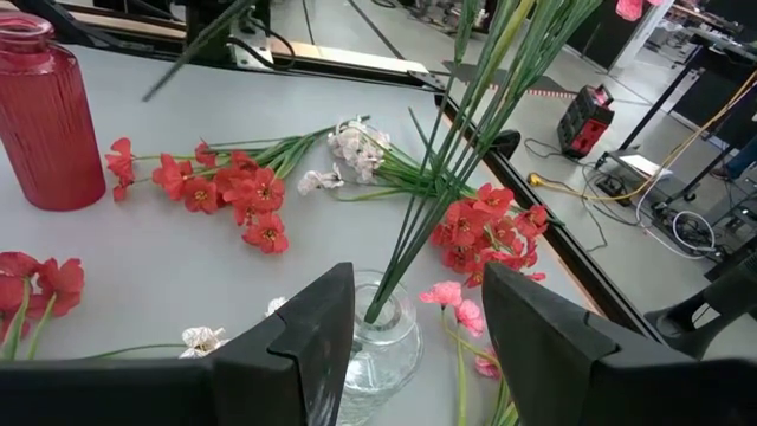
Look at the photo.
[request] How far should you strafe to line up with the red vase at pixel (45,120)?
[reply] left by 234 mm
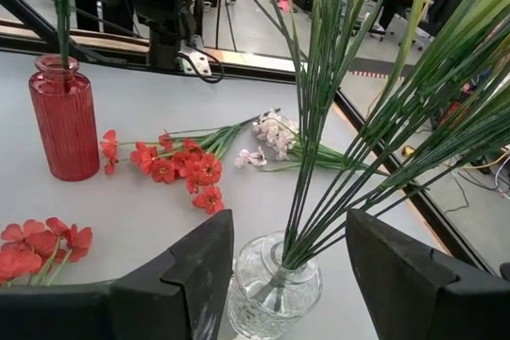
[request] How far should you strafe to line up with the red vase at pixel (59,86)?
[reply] left by 200 mm
